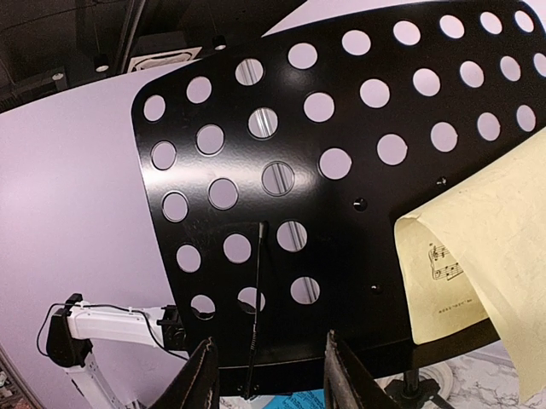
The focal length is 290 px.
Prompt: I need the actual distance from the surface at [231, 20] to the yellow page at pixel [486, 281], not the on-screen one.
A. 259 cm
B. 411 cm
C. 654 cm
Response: B

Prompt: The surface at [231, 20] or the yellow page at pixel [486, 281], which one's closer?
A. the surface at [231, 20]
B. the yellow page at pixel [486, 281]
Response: B

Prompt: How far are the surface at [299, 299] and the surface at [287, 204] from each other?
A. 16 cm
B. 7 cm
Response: B

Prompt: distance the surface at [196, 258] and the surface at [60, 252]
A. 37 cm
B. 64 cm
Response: B

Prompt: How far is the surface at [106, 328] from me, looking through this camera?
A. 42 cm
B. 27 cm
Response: A

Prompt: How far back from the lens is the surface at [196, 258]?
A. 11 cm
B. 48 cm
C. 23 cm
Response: C

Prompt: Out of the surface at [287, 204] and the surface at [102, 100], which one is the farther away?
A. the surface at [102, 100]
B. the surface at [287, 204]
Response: A

